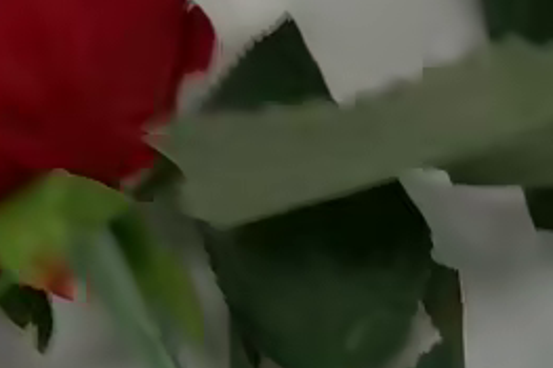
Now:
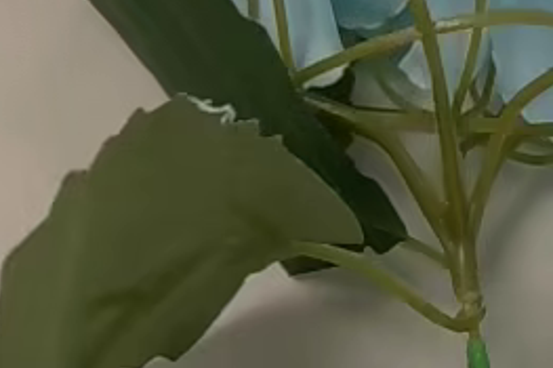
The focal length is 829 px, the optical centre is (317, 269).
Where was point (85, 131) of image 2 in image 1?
[424, 54]
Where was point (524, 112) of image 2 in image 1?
out of view
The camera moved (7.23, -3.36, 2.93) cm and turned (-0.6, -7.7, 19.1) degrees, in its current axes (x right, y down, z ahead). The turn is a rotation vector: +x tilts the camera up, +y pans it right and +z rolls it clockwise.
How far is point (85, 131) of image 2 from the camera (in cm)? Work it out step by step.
In image 1: (424, 54)
Lens distortion: small
Without the rotation = (424, 54) rotated by (0.6, 7.7, -19.1) degrees = (458, -2)
Parallax in x = 458 − 85 = 373 px
Pixels from centre = 458 − 317 = 141 px
Depth = (focal length × move right − pixels from centre × move ahead) / parallax = (829 × 7.23 − 141 × 2.93) / 373 = (5993.67 − 413.13) / 373 = 5580.54 / 373 = 15.0 cm
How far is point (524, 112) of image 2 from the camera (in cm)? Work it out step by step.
In image 1: out of view, so can't triangulate
Depth ≈ 13.5 cm
